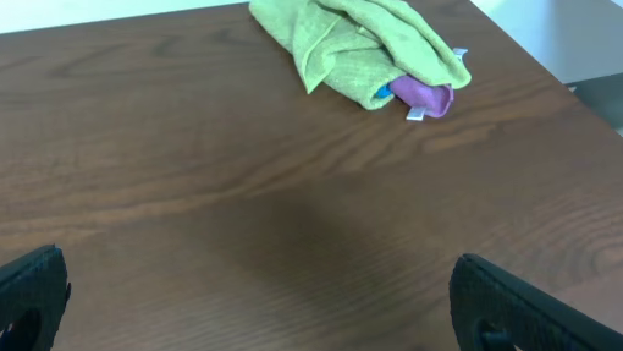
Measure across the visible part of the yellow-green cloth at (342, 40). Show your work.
Real size: about 31.9 cm
Opposite edges: (252, 15), (469, 76)
Size in the image = sqrt((469 - 252)^2 + (76 - 15)^2) = 225 px
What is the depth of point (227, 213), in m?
0.41
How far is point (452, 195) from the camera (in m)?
0.44
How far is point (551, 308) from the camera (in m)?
0.07
